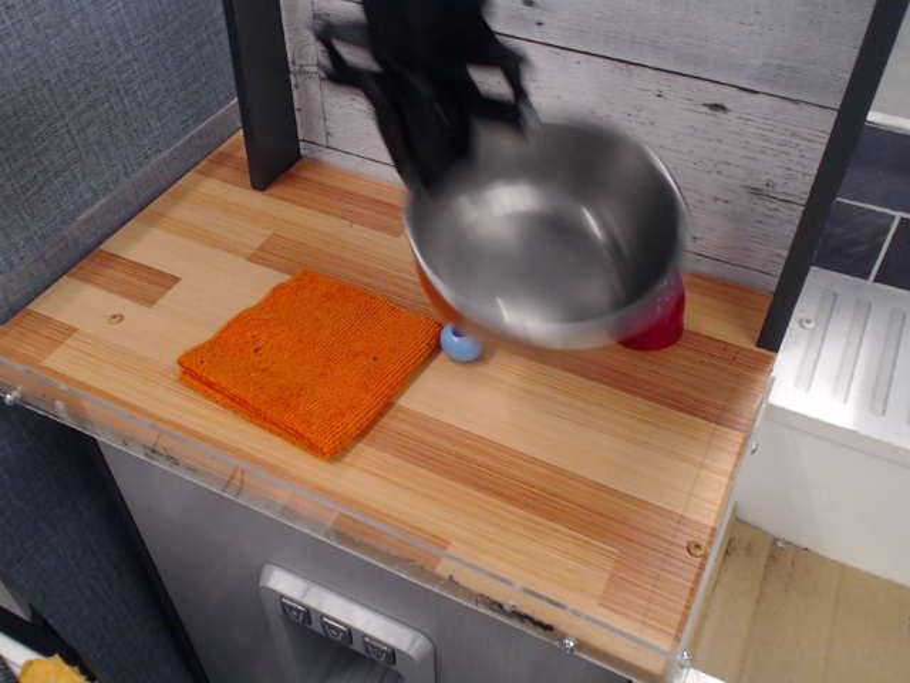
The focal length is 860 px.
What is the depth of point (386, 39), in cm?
32.7
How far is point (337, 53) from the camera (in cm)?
36.7
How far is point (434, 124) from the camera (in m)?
0.341
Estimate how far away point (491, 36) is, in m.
0.327
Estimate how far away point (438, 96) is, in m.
0.333
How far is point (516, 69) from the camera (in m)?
0.311
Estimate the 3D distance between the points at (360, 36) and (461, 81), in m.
0.045
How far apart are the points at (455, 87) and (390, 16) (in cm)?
3.8
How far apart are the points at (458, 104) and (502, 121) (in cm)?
2.0
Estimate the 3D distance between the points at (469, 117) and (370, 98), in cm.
4.4
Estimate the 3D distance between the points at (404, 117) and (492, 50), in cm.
5.4
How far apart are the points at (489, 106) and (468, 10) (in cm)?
4.1
